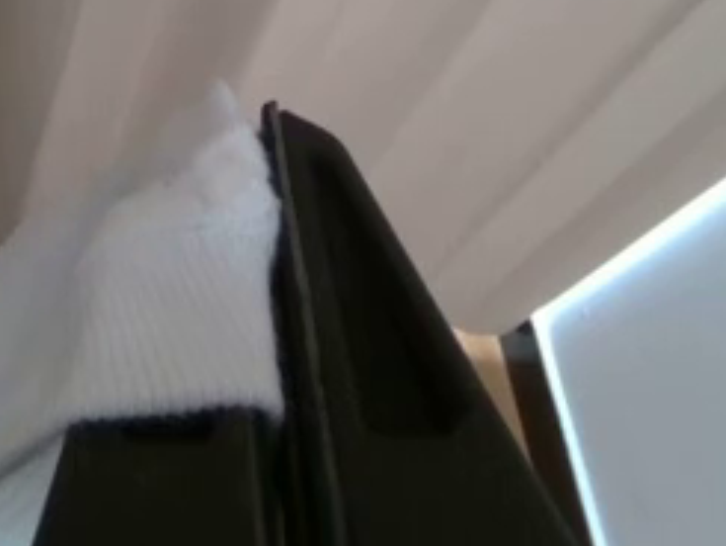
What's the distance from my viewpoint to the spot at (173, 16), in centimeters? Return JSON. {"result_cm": 83.4}
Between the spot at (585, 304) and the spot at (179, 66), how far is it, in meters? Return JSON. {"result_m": 0.815}
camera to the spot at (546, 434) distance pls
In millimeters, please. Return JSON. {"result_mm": 1582}
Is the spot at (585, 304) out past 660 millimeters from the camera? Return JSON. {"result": true}
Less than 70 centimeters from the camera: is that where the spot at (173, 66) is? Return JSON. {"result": false}
